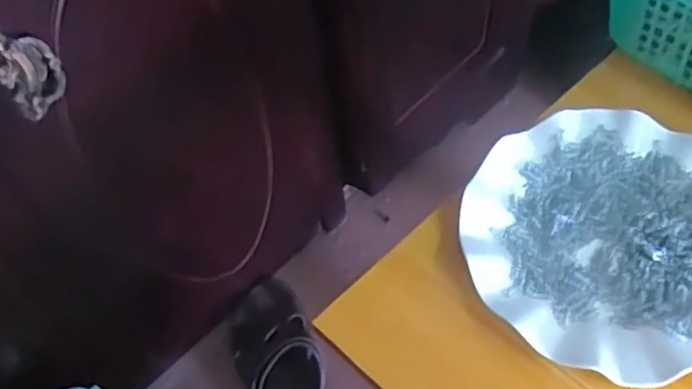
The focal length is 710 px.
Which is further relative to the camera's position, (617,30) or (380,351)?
(617,30)

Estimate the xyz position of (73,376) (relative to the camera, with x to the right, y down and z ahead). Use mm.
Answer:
(-302, 202, 792)

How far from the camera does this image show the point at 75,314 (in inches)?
30.38

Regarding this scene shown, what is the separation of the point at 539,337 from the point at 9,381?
56.7cm

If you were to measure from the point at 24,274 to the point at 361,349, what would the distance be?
423 mm

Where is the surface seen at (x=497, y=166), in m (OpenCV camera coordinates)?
(0.099, -0.018, 0.466)

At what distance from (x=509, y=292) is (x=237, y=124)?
0.45 metres

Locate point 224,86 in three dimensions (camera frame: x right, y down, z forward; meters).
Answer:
(-0.123, -0.109, 0.738)

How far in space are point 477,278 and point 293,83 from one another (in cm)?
41.7

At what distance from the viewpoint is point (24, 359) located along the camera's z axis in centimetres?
72.9

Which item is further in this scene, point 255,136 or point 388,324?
point 255,136

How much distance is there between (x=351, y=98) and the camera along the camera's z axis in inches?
32.95

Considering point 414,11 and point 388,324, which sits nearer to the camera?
point 388,324

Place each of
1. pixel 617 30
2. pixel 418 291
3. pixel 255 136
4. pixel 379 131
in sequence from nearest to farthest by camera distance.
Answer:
pixel 418 291 < pixel 617 30 < pixel 255 136 < pixel 379 131

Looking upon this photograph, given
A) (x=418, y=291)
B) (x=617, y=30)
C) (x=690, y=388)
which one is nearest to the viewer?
(x=690, y=388)

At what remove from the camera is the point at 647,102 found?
1.692 feet

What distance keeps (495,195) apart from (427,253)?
0.06 metres

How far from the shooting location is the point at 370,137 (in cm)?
91.3

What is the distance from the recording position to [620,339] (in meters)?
0.39

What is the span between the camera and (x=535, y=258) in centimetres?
43.4

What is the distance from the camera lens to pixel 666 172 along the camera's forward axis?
17.94 inches

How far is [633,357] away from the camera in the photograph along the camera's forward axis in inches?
15.07

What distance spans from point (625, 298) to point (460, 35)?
1.956 feet
